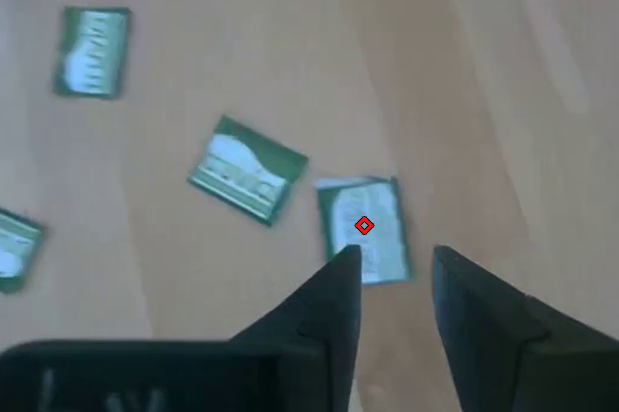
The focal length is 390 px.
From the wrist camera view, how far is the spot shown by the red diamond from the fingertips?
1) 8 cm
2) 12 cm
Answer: 1
